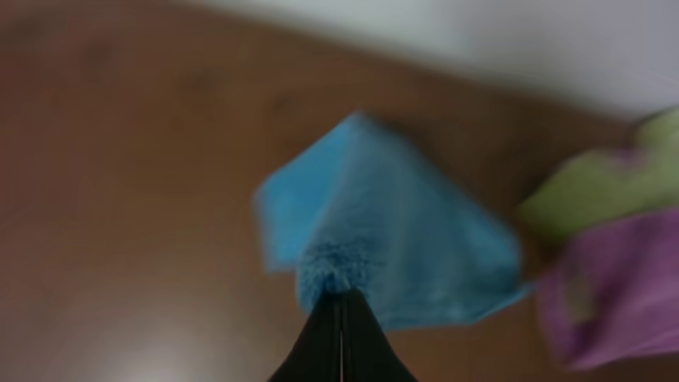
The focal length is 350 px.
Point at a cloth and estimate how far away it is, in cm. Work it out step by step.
Position in the image: (441, 274)
Edges: (287, 166), (469, 322)
Size in the image = sqrt((469 - 287)^2 + (322 - 166)^2) = 240 px
Real size ≈ 22.1 cm
Distance from the camera = focal length * real size / size in the image = 350 * 22.1 / 240 = 32.2 cm
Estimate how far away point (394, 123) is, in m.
0.348
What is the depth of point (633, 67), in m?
0.335
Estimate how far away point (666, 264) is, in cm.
27.7
